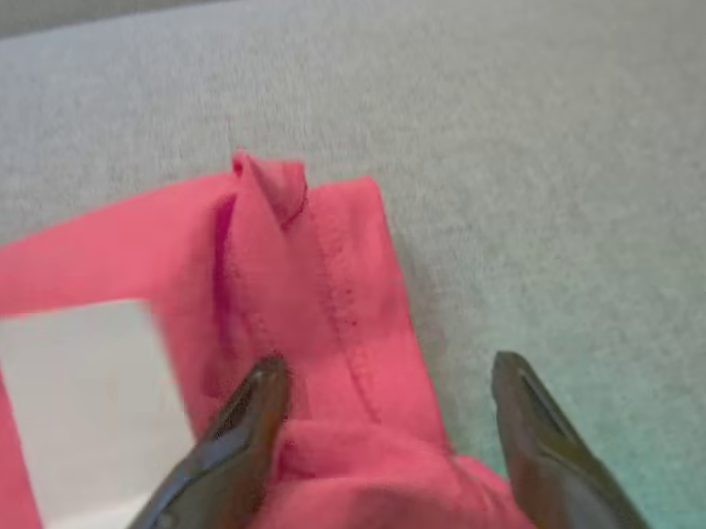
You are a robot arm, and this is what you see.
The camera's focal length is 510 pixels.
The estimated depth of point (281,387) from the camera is 10 cm.
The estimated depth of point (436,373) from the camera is 11 cm.
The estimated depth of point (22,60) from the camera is 21 cm.
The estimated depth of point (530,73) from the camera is 18 cm.
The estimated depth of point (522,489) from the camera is 8 cm.
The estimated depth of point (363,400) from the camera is 10 cm.
